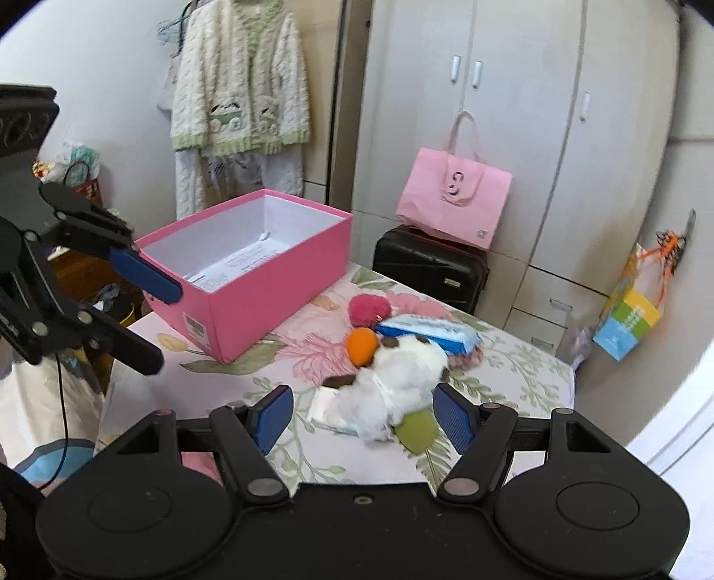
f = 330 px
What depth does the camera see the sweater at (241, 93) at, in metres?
0.904 metres.
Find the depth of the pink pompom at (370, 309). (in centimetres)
45.2 centimetres.
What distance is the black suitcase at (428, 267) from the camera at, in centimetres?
98.5 centimetres.
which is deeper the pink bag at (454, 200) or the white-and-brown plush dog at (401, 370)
The pink bag.
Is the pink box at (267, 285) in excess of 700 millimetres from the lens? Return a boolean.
False
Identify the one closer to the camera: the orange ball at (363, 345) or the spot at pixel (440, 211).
The orange ball at (363, 345).
